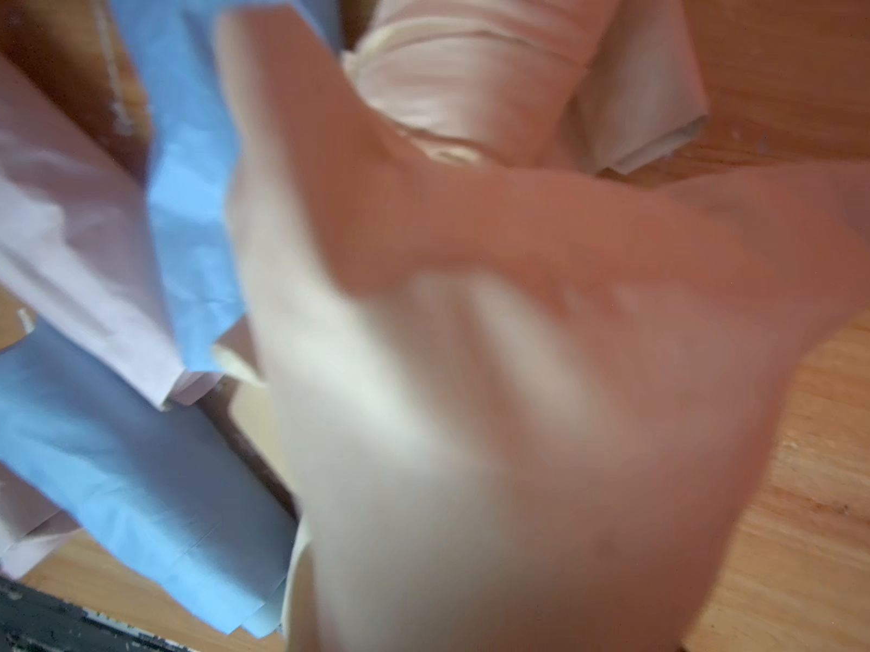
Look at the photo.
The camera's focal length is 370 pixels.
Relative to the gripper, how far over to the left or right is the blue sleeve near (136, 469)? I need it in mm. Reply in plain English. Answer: The horizontal offset in the image from the tool tip to the blue sleeve near (136, 469) is 159 mm left.
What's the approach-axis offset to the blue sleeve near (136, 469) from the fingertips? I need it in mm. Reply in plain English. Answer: Only counting the approach direction, the blue sleeve near (136, 469) is forward of the fingertip plane by 54 mm.
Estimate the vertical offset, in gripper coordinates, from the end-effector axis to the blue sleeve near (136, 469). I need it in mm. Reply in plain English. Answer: The up/down offset of the blue sleeve near (136, 469) from the tool axis, in the gripper's frame, is 42 mm down.
